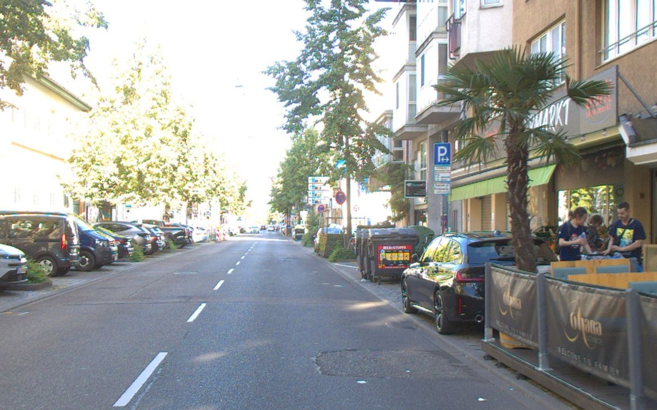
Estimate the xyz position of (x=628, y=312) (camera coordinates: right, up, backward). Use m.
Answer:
(2.27, -0.78, -6.16)

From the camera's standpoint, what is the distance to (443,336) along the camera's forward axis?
38.7 ft

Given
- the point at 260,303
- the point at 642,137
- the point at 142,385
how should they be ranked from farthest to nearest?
the point at 260,303, the point at 642,137, the point at 142,385

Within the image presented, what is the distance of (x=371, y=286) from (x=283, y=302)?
16.1ft

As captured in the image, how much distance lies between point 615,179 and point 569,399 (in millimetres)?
11688

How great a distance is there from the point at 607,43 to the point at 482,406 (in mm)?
13383

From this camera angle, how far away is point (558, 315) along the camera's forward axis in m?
7.63

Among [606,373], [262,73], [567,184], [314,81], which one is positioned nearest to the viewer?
[606,373]

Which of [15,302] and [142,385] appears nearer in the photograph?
[142,385]

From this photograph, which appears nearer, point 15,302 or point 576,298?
point 576,298

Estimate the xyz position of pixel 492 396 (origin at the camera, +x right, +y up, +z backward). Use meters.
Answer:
(1.54, -1.73, -7.57)

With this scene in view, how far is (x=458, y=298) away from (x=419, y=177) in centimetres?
3003

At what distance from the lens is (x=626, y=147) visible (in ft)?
48.1

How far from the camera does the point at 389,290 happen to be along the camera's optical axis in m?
19.7

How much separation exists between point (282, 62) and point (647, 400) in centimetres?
3122

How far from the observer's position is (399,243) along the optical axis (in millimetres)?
21520

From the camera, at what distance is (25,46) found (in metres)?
21.5

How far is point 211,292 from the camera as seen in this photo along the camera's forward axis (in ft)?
59.1

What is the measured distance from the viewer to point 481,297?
11.1 meters

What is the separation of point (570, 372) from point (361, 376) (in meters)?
2.13

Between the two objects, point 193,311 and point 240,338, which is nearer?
point 240,338

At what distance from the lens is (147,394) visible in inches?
285

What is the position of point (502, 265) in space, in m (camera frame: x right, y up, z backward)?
(2.09, -0.70, -9.72)
